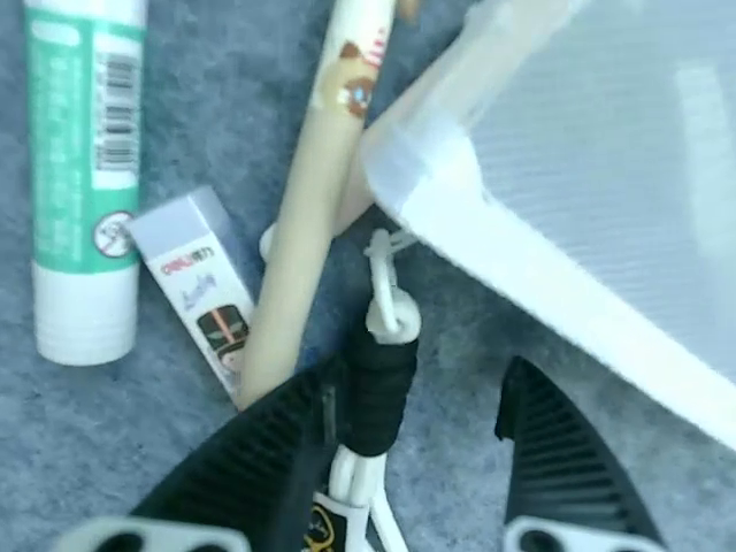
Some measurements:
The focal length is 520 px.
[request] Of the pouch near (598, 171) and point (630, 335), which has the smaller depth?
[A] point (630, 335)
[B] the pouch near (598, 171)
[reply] [A] point (630, 335)
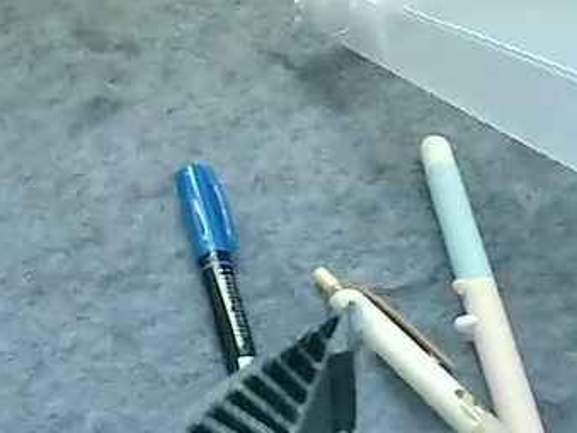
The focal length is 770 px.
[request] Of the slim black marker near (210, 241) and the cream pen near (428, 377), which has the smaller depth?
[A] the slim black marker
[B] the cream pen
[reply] [B] the cream pen
